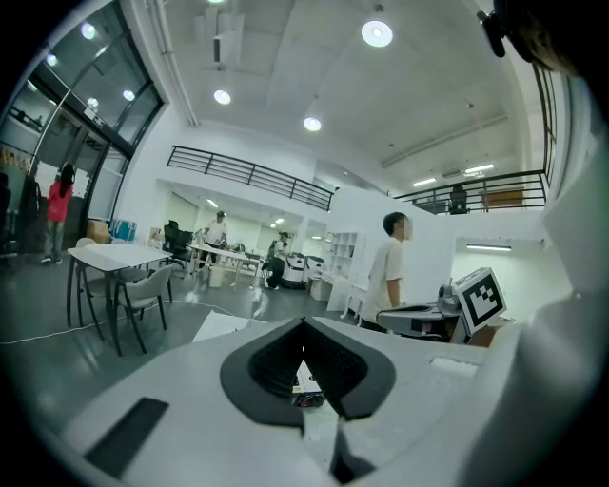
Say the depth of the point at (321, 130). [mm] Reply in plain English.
Measured from the camera, the point at (321, 130) is 4755 millimetres away.
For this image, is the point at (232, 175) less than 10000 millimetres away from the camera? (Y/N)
Y
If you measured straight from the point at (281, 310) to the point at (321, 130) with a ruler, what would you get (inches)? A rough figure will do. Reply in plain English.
distance from the point at (281, 310) to the point at (321, 130) is roughly 247 inches
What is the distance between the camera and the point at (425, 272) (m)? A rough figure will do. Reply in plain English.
The estimated depth of the point at (425, 272) from the camera is 1.85 metres.
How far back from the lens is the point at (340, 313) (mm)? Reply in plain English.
From the lens, the point at (340, 313) is about 2938 millimetres away.
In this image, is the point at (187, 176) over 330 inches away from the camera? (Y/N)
N
